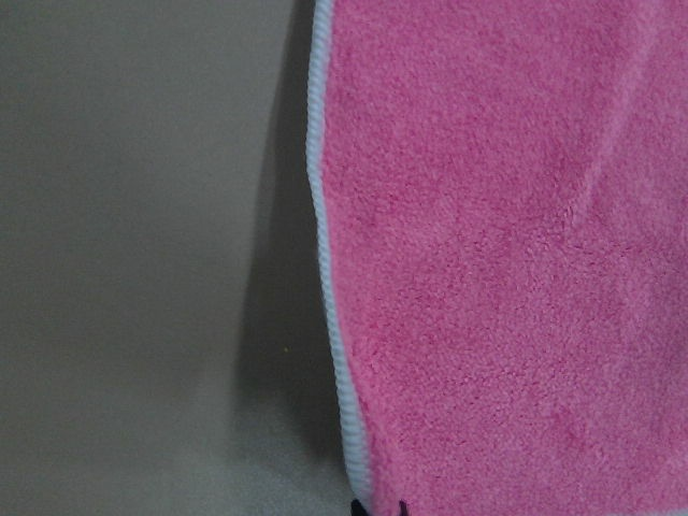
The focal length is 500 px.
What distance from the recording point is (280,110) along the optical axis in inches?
6.18

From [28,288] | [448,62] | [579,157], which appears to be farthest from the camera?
[579,157]

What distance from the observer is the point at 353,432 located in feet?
0.529

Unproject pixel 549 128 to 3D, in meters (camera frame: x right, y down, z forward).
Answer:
(0.078, -0.050, 0.189)

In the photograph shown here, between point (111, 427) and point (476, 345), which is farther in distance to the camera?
point (476, 345)

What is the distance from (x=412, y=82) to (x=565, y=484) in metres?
0.173

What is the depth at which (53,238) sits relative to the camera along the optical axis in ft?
0.459

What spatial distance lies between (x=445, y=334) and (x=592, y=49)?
0.407ft

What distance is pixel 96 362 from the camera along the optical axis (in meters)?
0.146

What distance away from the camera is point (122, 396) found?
15.0cm

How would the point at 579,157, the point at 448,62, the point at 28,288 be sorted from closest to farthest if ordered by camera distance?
the point at 28,288
the point at 448,62
the point at 579,157

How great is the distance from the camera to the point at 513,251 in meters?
0.188

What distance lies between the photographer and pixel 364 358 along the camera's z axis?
171mm

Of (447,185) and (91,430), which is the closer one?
(91,430)

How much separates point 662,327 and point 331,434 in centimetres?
15.4

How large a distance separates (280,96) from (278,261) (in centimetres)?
5.2

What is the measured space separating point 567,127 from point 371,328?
0.356 feet

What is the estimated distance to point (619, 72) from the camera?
19.7cm

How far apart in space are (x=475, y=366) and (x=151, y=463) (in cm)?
11.6

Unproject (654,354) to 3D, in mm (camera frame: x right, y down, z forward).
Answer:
(135, 41, 217)

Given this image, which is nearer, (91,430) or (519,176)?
(91,430)

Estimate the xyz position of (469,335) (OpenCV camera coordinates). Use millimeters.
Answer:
(46, 28, 185)

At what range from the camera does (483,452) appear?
0.193 metres
